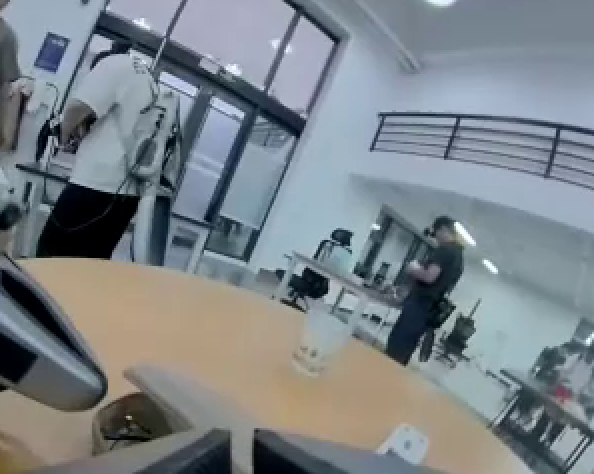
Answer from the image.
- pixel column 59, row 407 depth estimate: 0.11 metres.
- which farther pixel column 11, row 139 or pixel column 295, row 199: Pixel column 295, row 199.
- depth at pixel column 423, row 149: 4.70 metres.
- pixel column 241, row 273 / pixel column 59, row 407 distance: 4.65 metres.
